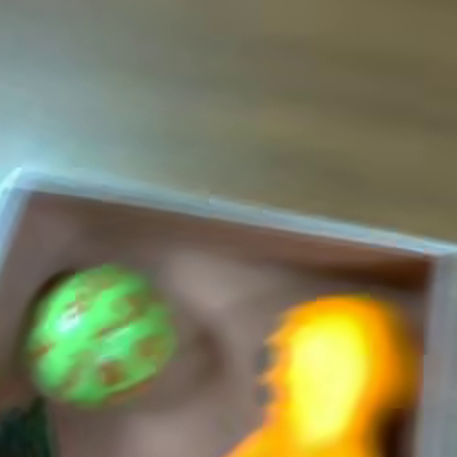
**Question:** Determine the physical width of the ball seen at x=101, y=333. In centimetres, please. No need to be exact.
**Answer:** 7 cm

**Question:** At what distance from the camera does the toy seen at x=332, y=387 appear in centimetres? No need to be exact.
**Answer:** 23 cm

